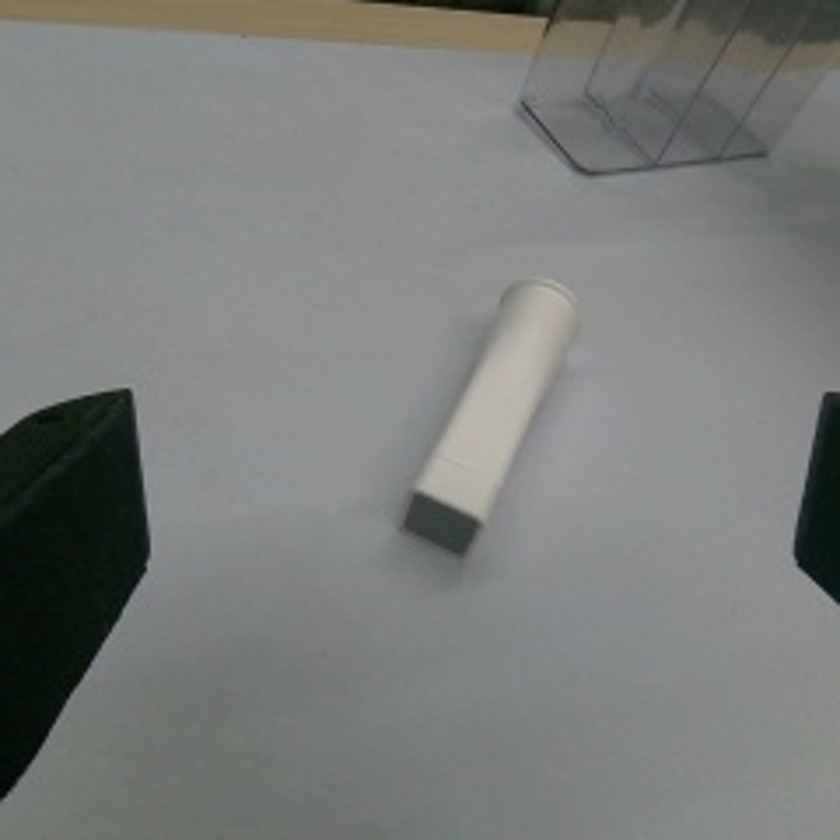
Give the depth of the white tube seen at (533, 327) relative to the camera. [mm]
around 222 millimeters
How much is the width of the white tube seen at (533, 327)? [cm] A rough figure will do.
around 2 centimeters
